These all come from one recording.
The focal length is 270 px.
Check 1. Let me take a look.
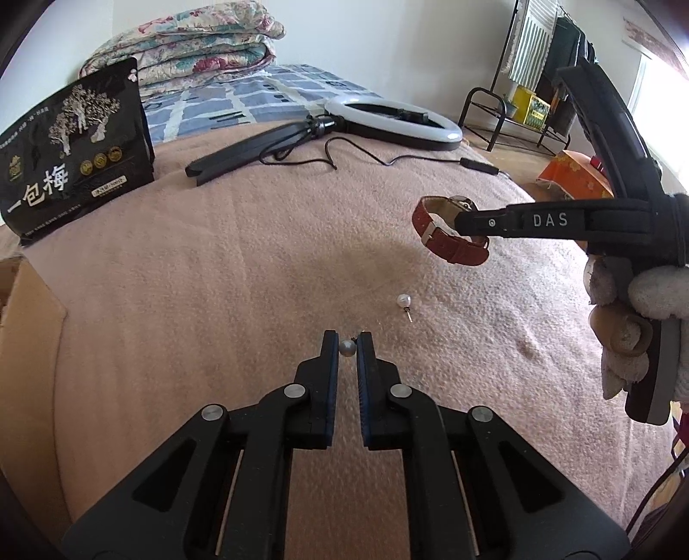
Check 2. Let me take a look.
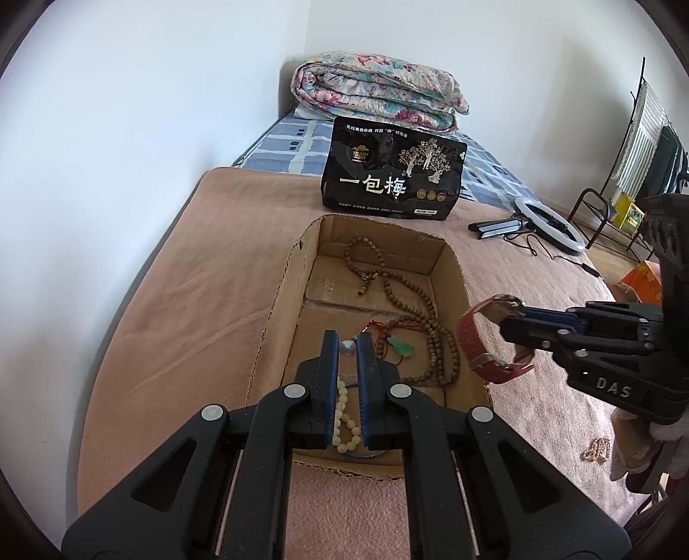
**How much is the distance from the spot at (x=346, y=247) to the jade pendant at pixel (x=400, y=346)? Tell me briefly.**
14.0 cm

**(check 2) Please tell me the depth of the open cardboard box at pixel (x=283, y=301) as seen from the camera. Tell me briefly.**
About 22.5 cm.

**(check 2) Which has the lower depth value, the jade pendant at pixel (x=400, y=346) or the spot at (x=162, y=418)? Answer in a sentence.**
I'd say the spot at (x=162, y=418).

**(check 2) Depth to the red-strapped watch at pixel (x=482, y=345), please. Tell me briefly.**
Estimated at 13.3 cm.

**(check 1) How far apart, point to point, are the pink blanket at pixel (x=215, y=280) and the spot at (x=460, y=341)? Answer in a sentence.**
It's about 16.5 cm.

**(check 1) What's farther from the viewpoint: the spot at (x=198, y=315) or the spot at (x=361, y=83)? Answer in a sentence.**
I think the spot at (x=361, y=83).

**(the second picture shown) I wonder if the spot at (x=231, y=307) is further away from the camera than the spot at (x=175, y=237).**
no

